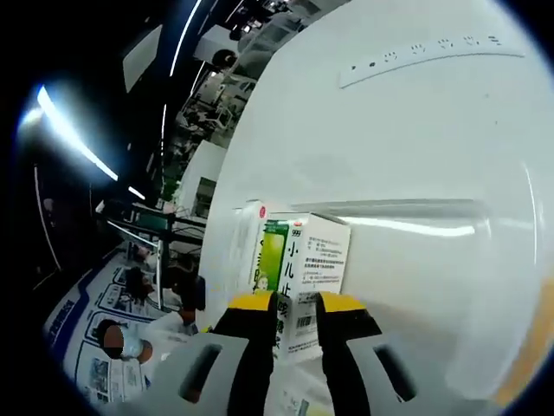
Find the distance between point (386,123) and point (399,309).
A. 250 mm B. 511 mm C. 60 mm D. 122 mm
D
How far into the scene is point (372,297), counting from the camera?
A. 336 mm B. 93 mm C. 640 mm D. 177 mm
B
What's the camera's distance to point (441,295)?
A. 30 mm B. 62 mm
B
Which is nearest the camera out of point (327,55) and point (293,332)?
A. point (293,332) B. point (327,55)
A
